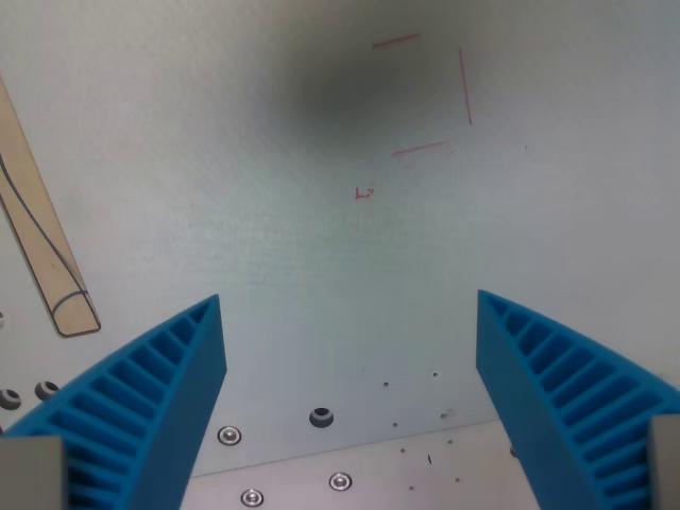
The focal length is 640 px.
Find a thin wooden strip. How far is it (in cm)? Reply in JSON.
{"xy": [37, 228], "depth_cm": 46.4}
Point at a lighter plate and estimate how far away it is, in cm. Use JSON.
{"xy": [351, 474], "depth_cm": 58.0}
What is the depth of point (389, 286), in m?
0.492
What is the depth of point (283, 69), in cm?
41.6
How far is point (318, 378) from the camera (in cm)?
53.1
